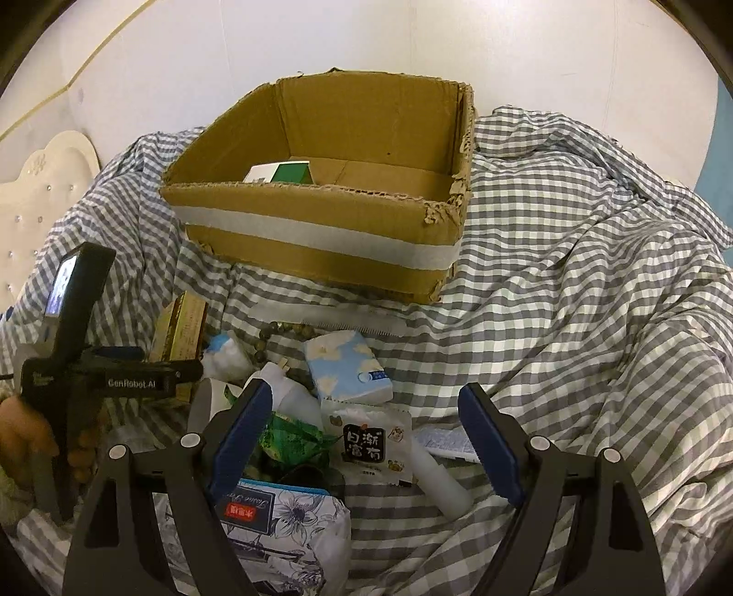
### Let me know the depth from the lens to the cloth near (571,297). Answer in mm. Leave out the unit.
232

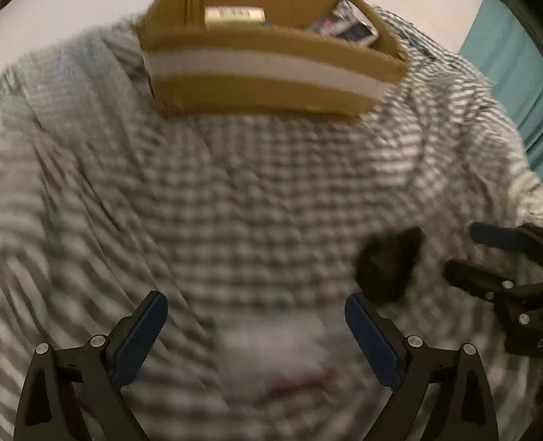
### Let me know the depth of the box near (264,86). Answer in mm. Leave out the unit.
207

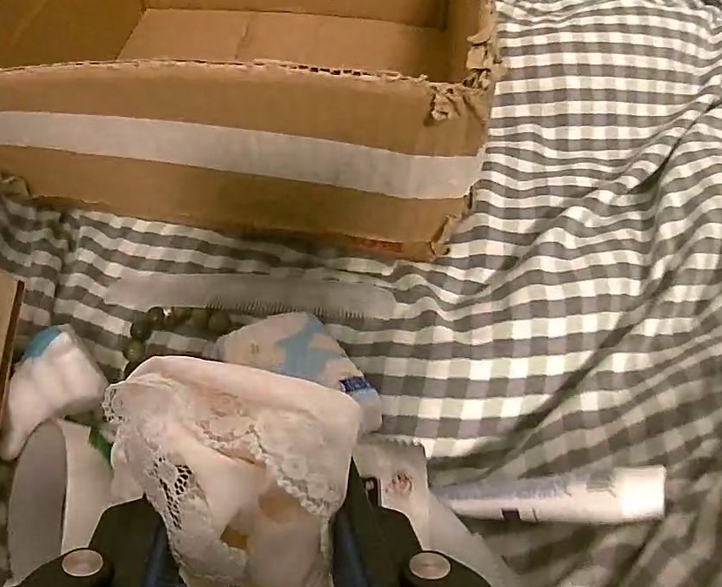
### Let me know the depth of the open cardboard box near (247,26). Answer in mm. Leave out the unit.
382

